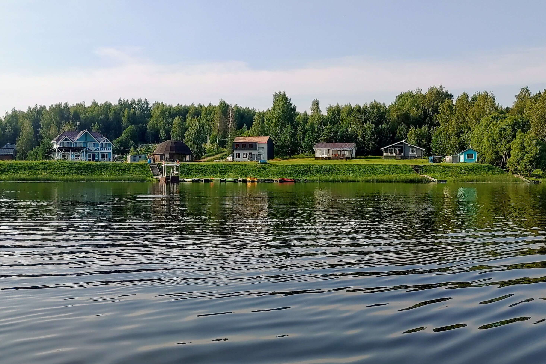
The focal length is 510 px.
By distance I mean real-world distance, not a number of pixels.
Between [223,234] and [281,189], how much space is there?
42057mm

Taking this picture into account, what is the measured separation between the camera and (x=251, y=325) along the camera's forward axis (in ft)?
32.0

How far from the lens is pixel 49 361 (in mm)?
8108

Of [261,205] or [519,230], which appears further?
[261,205]

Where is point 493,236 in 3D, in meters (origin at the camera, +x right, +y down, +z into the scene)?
(9.71, 2.40, 22.14)

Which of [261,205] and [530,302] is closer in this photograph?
[530,302]

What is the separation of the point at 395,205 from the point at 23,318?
105 feet

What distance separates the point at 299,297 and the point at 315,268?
354cm

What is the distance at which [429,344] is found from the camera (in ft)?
28.4

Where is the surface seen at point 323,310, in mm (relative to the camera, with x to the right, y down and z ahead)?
(1071, 2726, 10759)

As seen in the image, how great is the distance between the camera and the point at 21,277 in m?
14.3

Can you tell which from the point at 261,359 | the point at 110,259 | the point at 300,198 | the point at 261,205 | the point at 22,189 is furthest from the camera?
the point at 22,189

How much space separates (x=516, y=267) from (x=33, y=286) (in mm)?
13852

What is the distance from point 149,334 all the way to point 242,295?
10.3ft

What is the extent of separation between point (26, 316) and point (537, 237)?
20151mm

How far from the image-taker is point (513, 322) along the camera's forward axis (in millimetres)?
9930

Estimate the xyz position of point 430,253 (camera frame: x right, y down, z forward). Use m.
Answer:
(5.57, 2.53, 17.84)

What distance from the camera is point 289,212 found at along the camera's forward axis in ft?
110

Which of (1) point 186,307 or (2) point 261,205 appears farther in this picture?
(2) point 261,205

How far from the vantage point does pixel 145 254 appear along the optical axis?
18135mm

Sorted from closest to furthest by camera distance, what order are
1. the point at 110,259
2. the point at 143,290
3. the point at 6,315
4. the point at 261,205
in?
the point at 6,315
the point at 143,290
the point at 110,259
the point at 261,205

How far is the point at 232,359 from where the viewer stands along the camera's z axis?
8.06 meters

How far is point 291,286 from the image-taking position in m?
13.0
